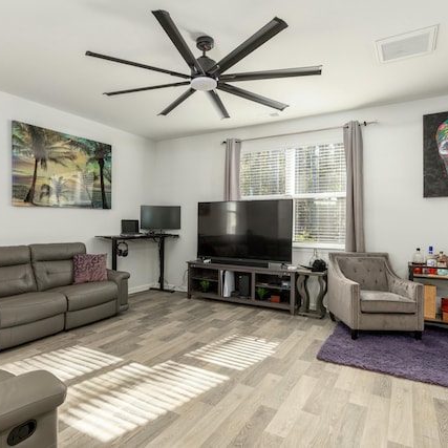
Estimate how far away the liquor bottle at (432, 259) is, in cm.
373.8
